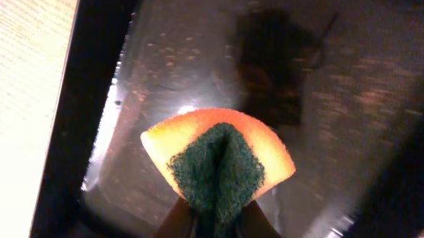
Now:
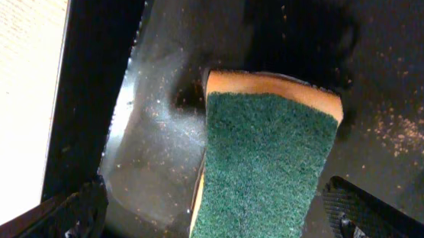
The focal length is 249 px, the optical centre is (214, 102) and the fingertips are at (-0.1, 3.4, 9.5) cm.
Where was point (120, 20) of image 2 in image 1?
[112, 32]
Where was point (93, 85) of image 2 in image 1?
[88, 83]
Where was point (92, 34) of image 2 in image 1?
[91, 38]
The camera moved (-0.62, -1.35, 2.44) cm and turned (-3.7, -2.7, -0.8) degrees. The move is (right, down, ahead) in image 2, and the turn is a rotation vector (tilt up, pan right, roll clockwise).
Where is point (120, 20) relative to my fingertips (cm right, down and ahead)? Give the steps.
Match in image 1: (112, 32)
Lens distortion: small
Without the rotation = (112, 32) rotated by (3.7, 2.7, 0.8) degrees = (125, 14)
Shift in y = 14 - 20 = -6 px, too small to triangulate
Estimated depth ≈ 10.5 cm
Right of the camera = (x - centre x) × depth / focal length = (120 - 214) × 10.5 / 249 = -4.0 cm
Down from the camera = (y - centre y) × depth / focal length = (20 - 102) × 10.5 / 249 = -3.5 cm
Offset = (right, down, depth) - fingertips = (-4.0, -3.5, 10.5) - (-0.1, 3.4, 9.5) = (-3.9, -6.9, 1.0) cm
Would the fingertips close on that exact spot? no
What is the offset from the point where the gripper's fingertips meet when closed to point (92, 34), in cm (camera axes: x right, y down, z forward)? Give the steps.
Match in image 1: (91, 38)
Lens distortion: small, but the point shifts too little to triangulate reliably
Estimated depth ≈ 9.5 cm
Right of the camera = (x - centre x) × depth / focal length = (92 - 214) × 9.5 / 249 = -4.7 cm
Down from the camera = (y - centre y) × depth / focal length = (34 - 102) × 9.5 / 249 = -2.6 cm
Offset = (right, down, depth) - fingertips = (-4.7, -2.6, 9.5) - (-0.1, 3.4, 9.5) = (-4.6, -6.0, 0.0) cm
Would the fingertips close on that exact spot? no
